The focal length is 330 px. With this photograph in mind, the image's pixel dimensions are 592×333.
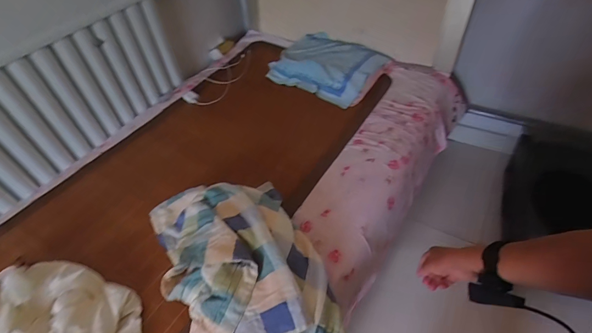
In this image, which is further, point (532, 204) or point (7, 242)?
point (532, 204)

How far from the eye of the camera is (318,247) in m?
0.965

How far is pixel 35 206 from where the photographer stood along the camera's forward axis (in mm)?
1201

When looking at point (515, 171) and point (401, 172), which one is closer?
point (401, 172)

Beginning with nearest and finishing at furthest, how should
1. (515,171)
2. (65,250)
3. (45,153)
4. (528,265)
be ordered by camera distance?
(528,265) → (65,250) → (45,153) → (515,171)

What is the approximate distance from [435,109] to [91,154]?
1.482 m

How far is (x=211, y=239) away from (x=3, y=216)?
0.883 meters

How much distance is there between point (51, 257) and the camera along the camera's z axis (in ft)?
3.435

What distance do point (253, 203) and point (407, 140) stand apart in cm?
67.4

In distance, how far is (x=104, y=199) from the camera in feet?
3.959

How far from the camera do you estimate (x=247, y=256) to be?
2.745ft

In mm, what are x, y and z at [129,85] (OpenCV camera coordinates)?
(-756, -366, 1483)

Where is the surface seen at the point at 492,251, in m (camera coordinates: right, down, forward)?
(0.305, 0.131, 0.504)

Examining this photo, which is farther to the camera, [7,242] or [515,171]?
[515,171]

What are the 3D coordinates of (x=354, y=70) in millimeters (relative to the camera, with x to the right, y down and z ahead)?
(278, -455, 1549)

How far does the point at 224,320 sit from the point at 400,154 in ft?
2.731

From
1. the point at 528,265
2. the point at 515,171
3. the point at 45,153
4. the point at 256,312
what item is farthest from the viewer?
the point at 515,171

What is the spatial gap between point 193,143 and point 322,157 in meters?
0.561

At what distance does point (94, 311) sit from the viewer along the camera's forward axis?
33.57 inches

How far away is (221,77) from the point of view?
1.684 meters

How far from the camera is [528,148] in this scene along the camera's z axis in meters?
1.381

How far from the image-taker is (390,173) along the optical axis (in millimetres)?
1187

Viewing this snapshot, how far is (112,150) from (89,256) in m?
0.480
